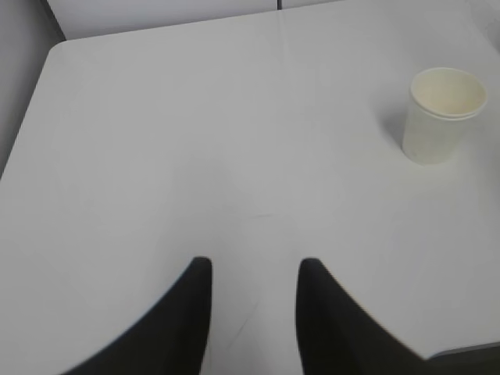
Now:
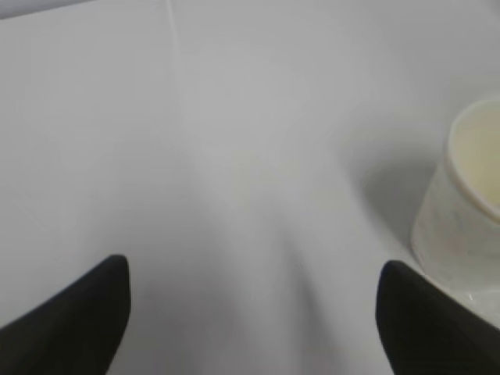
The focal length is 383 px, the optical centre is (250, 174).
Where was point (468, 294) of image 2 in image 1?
[422, 165]
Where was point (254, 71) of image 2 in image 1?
[327, 58]
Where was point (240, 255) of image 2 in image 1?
[310, 141]
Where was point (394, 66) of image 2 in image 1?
[413, 61]
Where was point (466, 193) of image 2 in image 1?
[413, 102]
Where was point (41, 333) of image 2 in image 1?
on the gripper
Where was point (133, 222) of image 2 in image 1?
[258, 124]
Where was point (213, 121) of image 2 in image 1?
[301, 82]
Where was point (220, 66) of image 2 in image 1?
[307, 54]
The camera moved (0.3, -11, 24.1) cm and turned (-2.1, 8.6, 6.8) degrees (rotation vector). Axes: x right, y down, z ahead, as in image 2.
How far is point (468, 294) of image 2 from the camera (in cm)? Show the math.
Match in image 1: (422, 165)
Lens distortion: small
Corrected for the turn = (422, 165) rotated by (2.1, -8.6, -6.8) degrees = (354, 136)
Shift in y = 136 - 294 = -158 px
Pixels from centre = 136 - 174 = -38 px
Depth = (focal length · move down - pixels from centre · move ahead) / shift = (383 · (-11) - (-38) · 24.1) / (-158) = (-4213 - (-915.8)) / (-158) = -3297.2 / (-158) = 20.9 cm
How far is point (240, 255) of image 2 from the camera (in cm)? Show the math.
Match in image 1: (310, 141)
Lens distortion: small
Corrected for the turn = (310, 141) rotated by (2.1, -8.6, -6.8) degrees = (247, 124)
Shift in y = 124 - 255 = -131 px
Pixels from centre = 124 - 174 = -50 px
Depth = (focal length · move down - pixels from centre · move ahead) / shift = (383 · (-11) - (-50) · 24.1) / (-131) = (-4213 - (-1205)) / (-131) = -3008 / (-131) = 23.0 cm
